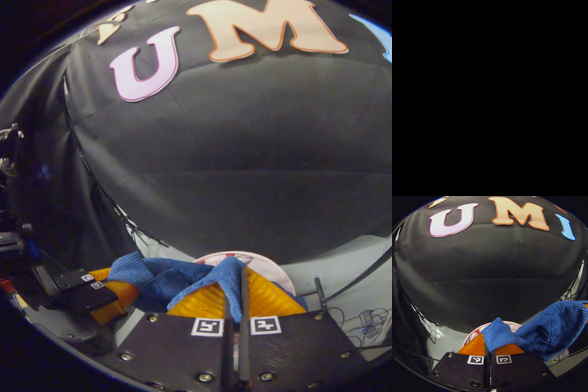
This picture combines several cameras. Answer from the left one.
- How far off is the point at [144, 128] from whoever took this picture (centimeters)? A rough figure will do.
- The point at [144, 128] sits about 47cm away.
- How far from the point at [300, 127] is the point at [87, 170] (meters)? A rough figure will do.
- About 0.79m, straight-line.
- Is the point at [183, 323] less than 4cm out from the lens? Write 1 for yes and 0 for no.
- 0
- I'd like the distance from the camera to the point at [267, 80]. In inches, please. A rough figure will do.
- Roughly 12in.
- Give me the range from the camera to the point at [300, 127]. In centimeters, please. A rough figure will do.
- 33cm from the camera.
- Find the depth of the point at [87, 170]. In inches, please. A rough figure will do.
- Approximately 25in.
